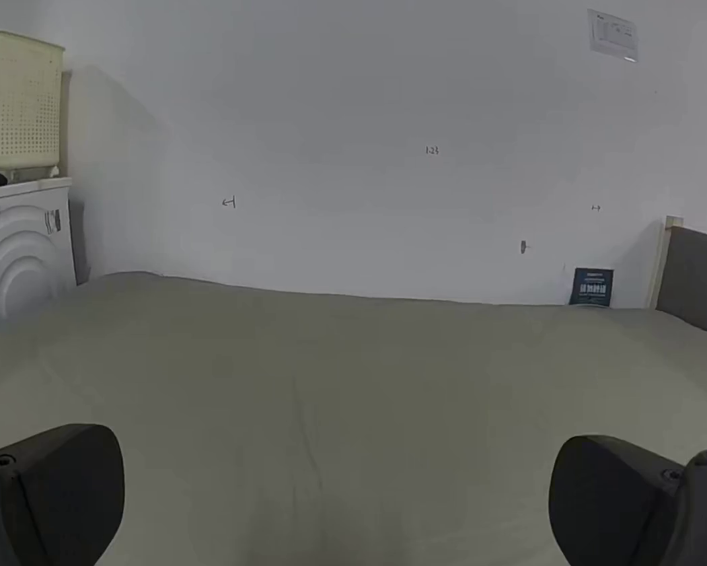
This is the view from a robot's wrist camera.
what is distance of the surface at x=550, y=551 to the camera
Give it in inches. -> 13.4 in.
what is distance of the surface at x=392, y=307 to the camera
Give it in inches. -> 44.1 in.
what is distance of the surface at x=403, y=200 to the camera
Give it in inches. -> 46.3 in.
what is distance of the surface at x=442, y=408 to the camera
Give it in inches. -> 24.9 in.
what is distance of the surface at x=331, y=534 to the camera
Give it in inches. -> 14.9 in.
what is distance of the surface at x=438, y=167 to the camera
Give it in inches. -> 45.0 in.
